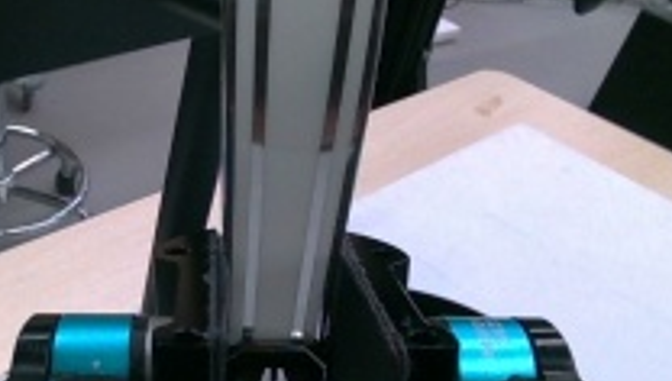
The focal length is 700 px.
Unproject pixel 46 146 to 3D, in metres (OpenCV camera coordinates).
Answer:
(-0.597, -0.093, 1.387)

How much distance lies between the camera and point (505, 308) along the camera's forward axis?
35.3 centimetres

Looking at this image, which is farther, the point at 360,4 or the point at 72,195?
the point at 72,195

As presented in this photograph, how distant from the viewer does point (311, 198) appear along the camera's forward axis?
0.280 ft

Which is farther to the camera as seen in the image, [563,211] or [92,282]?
[563,211]

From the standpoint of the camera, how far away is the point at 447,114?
56.3 cm

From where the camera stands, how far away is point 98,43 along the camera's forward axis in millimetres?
101

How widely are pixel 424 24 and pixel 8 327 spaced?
1131 mm

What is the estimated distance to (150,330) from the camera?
3.04 inches

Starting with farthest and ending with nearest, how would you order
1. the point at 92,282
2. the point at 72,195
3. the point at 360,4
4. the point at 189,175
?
the point at 72,195 → the point at 92,282 → the point at 189,175 → the point at 360,4

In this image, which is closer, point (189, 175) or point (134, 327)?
point (134, 327)

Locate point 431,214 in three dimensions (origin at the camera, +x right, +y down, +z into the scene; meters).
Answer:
(0.051, 0.015, 0.406)

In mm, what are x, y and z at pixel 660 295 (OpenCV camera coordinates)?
(165, 56, 395)

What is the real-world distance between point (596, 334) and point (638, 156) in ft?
0.86

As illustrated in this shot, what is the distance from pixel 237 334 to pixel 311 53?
37 millimetres

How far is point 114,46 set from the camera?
0.342 feet

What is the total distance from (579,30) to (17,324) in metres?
2.93

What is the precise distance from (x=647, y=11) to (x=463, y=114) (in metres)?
1.66

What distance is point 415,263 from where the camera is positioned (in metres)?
0.36

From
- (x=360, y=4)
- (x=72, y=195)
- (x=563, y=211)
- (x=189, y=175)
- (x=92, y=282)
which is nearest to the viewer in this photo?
(x=360, y=4)

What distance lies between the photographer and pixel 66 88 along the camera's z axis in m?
1.78

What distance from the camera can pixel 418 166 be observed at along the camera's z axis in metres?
0.48
